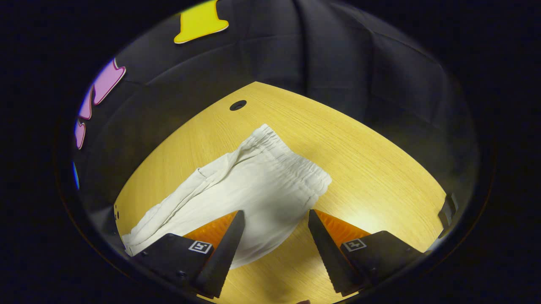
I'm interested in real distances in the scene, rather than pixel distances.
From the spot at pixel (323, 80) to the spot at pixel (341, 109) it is 16 cm.
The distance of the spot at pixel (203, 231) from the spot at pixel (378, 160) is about 24 cm.
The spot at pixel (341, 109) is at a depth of 48 cm.
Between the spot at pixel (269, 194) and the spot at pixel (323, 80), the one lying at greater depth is the spot at pixel (323, 80).
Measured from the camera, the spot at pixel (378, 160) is 15 cm away.
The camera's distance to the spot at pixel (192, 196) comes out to 19 cm.
